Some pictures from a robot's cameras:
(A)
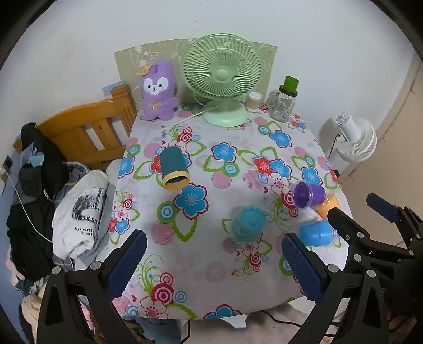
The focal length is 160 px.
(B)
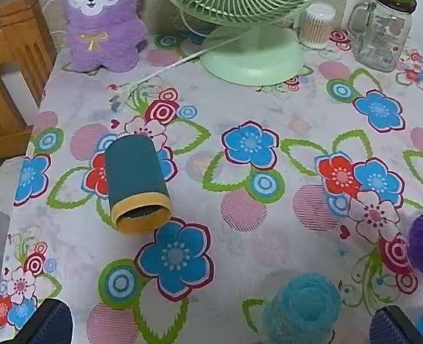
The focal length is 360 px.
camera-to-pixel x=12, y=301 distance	0.353 m
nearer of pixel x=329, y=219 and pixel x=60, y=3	Pixel x=329, y=219
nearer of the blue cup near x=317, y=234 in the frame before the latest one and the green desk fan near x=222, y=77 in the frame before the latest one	The blue cup
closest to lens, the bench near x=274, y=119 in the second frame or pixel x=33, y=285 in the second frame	Pixel x=33, y=285 in the second frame
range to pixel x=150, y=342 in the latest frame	0.331 m
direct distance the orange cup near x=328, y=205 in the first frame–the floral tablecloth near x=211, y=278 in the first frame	0.332 m
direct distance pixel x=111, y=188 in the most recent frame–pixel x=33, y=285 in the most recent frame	0.150 m
